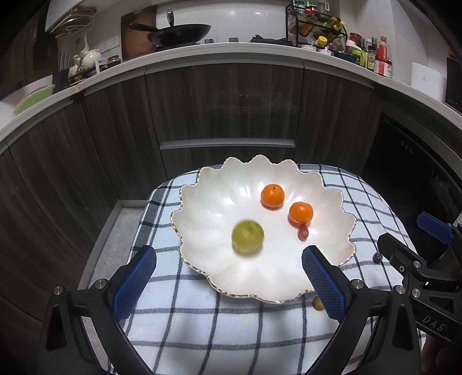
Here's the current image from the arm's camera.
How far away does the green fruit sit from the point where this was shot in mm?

The camera depth at the green fruit is 246 millimeters.

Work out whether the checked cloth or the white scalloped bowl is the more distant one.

Of the pair the checked cloth and the white scalloped bowl, the one farther out is the white scalloped bowl.

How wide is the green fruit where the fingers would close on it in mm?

The real width of the green fruit is roughly 48 millimeters.

